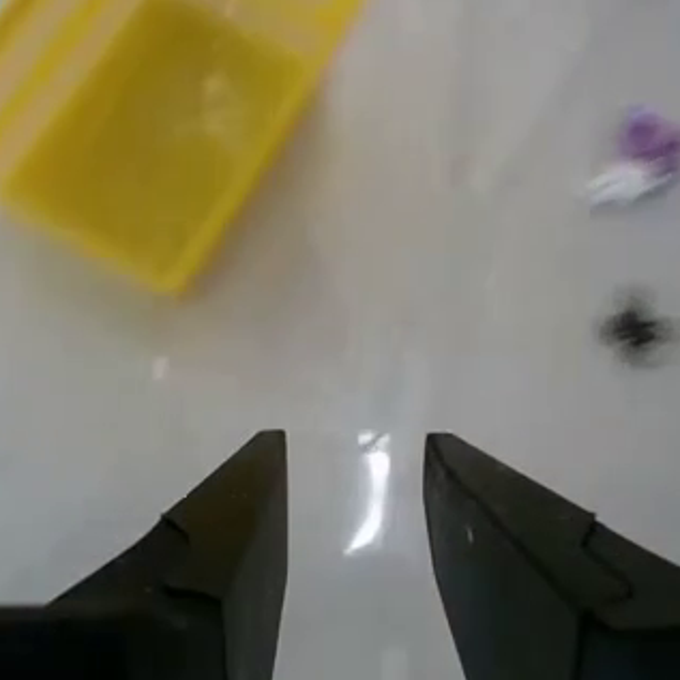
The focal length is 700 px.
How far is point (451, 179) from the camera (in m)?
0.302
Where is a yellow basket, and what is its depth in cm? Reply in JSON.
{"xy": [110, 112], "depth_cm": 30.0}
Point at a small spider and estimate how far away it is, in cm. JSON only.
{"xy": [636, 333], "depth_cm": 28.7}
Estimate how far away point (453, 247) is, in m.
0.293
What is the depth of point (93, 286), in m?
0.281
